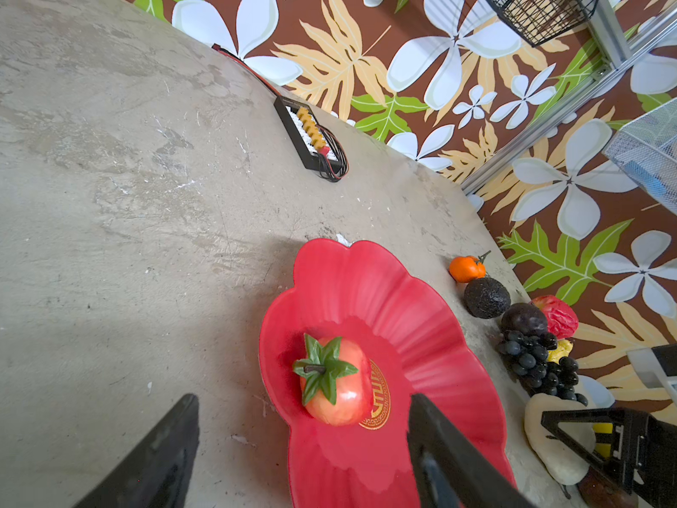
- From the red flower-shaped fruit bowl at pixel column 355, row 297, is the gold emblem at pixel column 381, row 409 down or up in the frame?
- Down.
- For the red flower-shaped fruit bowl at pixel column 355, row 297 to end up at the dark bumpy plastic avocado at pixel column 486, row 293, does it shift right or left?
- Right.
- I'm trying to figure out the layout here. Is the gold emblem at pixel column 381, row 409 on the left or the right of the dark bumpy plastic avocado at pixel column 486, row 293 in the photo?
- Left.
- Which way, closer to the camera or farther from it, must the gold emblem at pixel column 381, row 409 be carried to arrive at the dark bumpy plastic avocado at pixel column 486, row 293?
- Farther.
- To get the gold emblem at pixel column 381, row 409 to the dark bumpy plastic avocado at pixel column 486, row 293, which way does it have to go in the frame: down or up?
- Up.
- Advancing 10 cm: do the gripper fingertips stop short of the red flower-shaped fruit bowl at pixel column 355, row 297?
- Yes.
